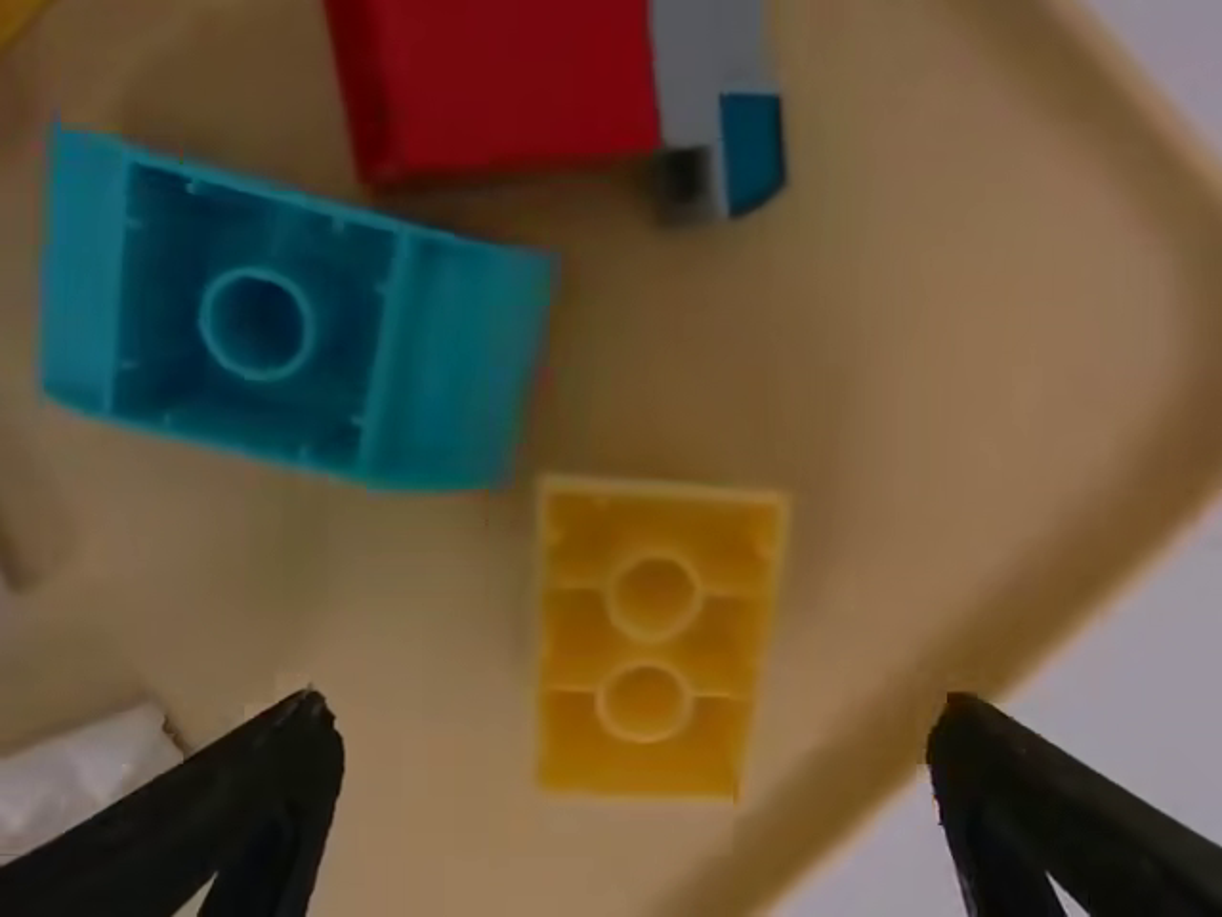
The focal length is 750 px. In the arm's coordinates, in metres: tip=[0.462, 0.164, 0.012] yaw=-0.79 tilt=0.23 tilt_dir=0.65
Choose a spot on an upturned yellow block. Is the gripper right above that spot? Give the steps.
Upturned yellow block: pixel (653, 640)
Where the gripper would land: (629, 699)
Gap right in the image ≈ 0.003 m
Gap up in the image ≈ 0.009 m
Image right, in the arm's axes = (cos(yaw), sin(yaw)) = (cos(-0.79), sin(-0.79)) = (0.704, -0.710)
Image up, in the arm's axes = (-sin(yaw), cos(yaw)) = (0.710, 0.704)
Move = gap right · image right + gap up · image up = 0.003 · (0.704, -0.710) + 0.009 · (0.710, 0.704) = (0.009, 0.004) m
New position = tip + move = (0.462, 0.164) + (0.009, 0.004) = (0.471, 0.168) m
Length of the move = √(0.009² + 0.004²) = 0.010 m
Lined up (within 0.02 m)? 0.010 < 0.02, so yes
